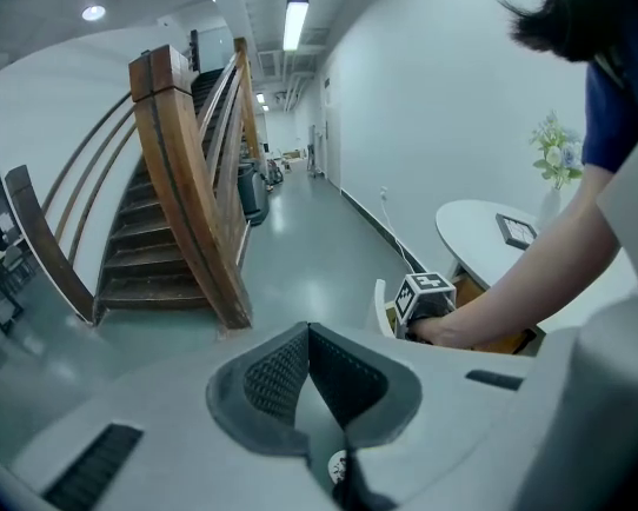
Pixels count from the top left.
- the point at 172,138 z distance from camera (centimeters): 36.4
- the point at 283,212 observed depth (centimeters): 220.7
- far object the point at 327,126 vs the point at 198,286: point at 327,126
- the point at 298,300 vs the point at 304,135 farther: point at 304,135
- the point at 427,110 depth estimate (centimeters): 78.4
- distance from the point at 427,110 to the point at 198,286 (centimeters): 183.6
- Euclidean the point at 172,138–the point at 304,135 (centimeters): 394.9
